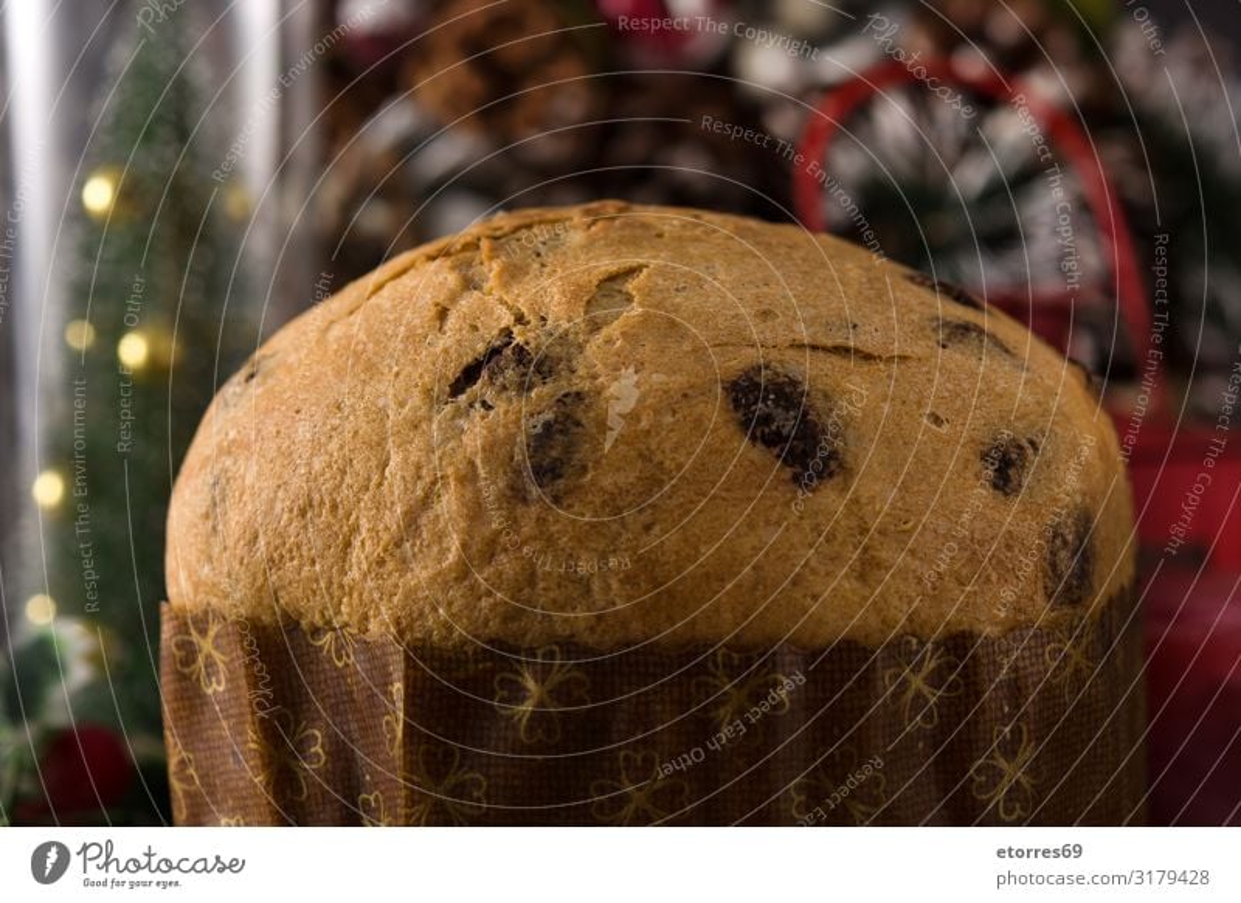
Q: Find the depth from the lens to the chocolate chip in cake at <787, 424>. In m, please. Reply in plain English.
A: The camera sees the chocolate chip in cake at <787, 424> at a depth of 0.337 meters.
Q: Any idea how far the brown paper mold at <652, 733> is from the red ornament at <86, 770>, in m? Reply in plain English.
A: Going straight from the brown paper mold at <652, 733> to the red ornament at <86, 770> covers 0.133 meters.
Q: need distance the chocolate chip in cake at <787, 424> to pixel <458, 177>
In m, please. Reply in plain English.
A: Taking depth into account, the chocolate chip in cake at <787, 424> and pixel <458, 177> are 0.147 meters apart.
